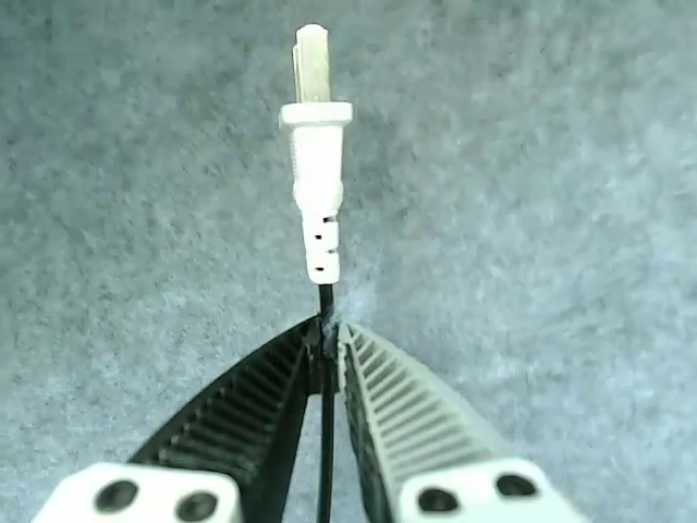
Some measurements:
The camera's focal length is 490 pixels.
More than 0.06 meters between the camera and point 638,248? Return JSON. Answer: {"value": true}
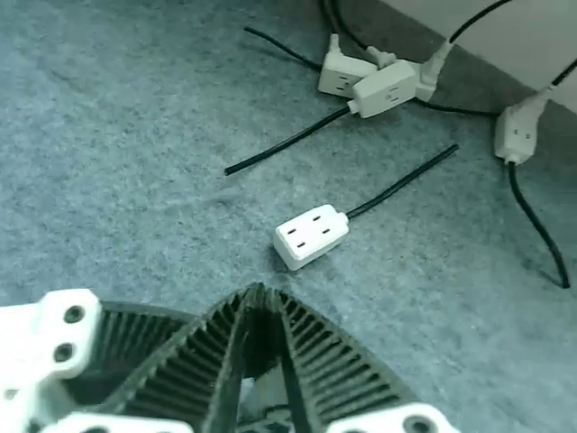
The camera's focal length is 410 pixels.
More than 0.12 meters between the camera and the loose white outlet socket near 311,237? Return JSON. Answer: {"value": true}
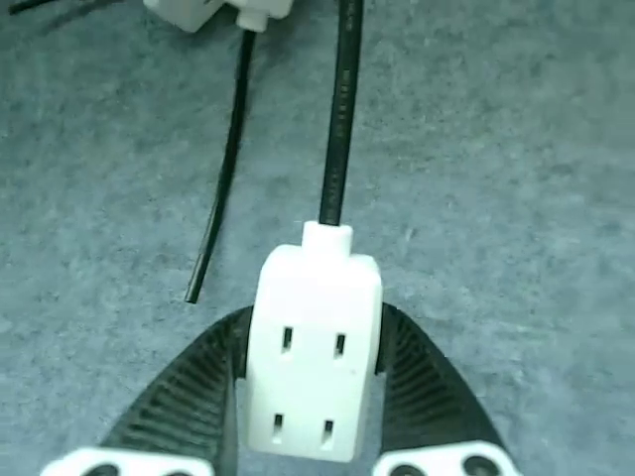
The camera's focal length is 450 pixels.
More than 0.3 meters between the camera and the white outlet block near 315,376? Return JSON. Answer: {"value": false}
